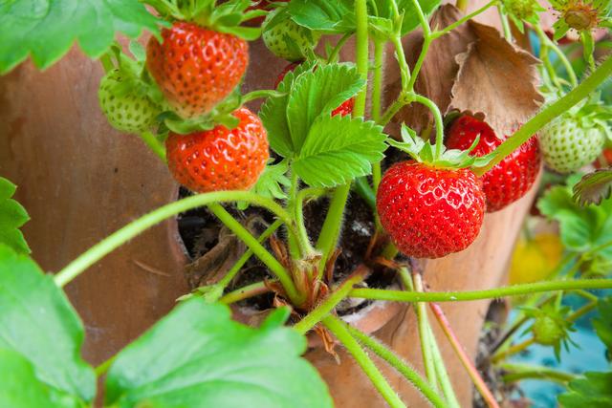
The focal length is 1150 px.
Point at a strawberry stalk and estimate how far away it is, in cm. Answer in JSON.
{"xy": [163, 216], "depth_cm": 29.6}
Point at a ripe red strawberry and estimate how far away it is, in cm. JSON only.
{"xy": [430, 208], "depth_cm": 34.6}
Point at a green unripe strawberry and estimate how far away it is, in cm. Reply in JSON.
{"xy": [570, 143], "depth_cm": 39.7}
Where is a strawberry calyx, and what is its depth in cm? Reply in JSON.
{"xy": [445, 154], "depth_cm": 35.6}
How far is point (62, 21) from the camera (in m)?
0.295
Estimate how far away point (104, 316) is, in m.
0.411
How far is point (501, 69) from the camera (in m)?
0.387
